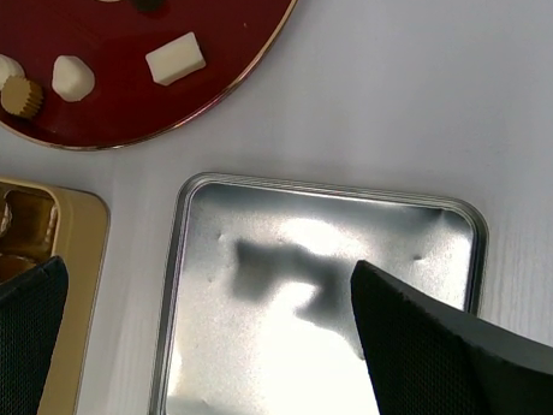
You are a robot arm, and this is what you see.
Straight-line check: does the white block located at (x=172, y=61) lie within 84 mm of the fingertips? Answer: No.
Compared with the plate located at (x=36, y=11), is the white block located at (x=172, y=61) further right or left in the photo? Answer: Right.
